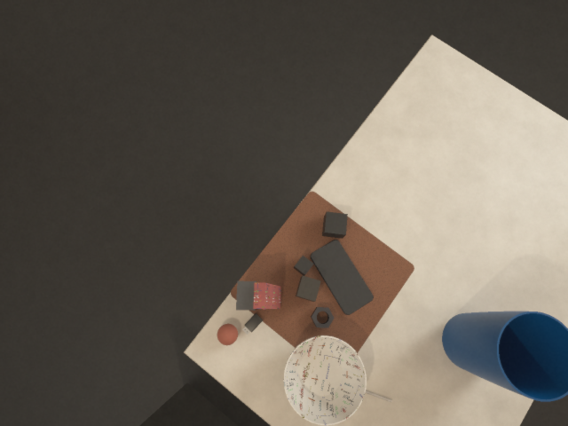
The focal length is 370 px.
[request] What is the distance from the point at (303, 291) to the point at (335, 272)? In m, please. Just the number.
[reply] 0.093
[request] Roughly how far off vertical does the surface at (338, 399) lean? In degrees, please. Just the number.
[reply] 35
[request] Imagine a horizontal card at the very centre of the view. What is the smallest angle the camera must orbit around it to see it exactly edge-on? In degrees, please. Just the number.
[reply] 76
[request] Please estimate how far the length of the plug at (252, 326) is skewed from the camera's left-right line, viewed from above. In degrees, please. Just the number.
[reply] 46
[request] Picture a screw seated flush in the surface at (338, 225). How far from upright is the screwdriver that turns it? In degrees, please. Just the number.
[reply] 0
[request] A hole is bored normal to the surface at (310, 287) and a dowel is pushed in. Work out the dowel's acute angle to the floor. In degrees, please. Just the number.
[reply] 90
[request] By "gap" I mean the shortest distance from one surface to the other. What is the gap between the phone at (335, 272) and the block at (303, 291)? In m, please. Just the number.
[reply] 0.013
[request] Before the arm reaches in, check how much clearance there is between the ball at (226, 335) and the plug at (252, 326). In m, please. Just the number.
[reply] 0.011
